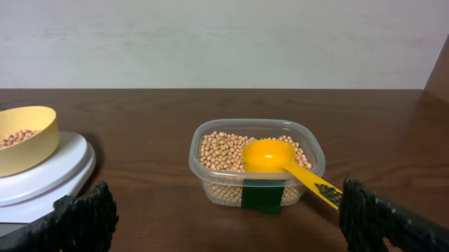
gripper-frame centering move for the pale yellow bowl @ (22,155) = left: 23.3 centimetres, down: 7.0 centimetres
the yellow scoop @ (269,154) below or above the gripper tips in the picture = above
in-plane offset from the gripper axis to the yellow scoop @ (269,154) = right: 5.7 centimetres, down: 8.0 centimetres
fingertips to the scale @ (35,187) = 28.1 centimetres
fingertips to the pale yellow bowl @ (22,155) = 28.5 centimetres
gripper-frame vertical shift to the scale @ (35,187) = down: 10.7 centimetres
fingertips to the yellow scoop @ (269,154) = 19.7 centimetres
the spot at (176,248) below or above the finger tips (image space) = below
